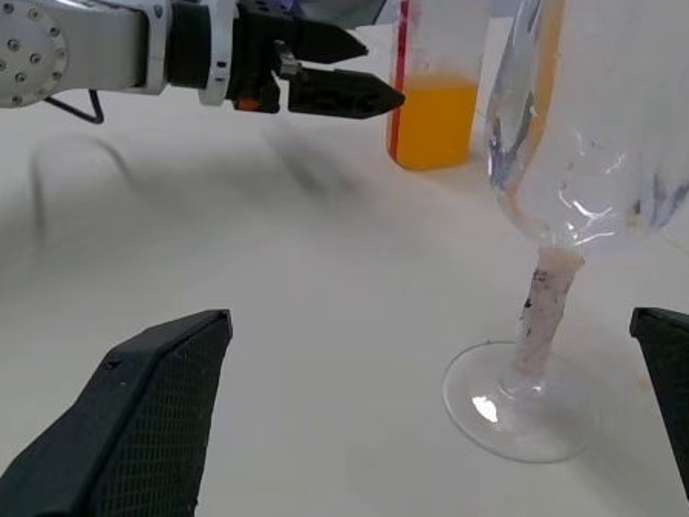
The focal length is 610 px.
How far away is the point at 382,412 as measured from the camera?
9.74 inches

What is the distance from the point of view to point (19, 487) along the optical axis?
6.0 centimetres

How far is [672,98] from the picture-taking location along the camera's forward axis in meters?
0.15

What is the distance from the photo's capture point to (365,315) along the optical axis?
296mm

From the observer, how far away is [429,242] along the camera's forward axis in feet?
1.15

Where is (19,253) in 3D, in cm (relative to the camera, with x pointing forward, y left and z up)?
(33.4, 17.6, 0.3)

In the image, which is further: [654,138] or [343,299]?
[343,299]

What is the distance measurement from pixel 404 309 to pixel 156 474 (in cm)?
23.4

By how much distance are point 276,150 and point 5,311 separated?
0.696ft

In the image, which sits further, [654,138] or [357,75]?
[357,75]

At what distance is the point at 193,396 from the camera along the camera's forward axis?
0.281ft

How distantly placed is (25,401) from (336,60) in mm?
280

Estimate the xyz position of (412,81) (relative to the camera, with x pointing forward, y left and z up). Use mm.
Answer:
(395, -44, 115)

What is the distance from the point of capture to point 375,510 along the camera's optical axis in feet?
0.69

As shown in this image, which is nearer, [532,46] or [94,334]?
[532,46]

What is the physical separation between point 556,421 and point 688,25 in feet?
0.52

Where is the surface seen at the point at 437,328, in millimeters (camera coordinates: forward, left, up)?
(289, -44, -34)

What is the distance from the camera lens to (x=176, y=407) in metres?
0.08

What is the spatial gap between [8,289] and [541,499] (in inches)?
10.52

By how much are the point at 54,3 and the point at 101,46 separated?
0.03 m

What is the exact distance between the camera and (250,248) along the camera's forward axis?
0.34 m

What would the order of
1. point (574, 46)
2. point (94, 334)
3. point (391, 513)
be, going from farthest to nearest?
point (94, 334), point (391, 513), point (574, 46)

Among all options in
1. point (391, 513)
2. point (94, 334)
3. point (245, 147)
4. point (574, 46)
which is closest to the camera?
point (574, 46)
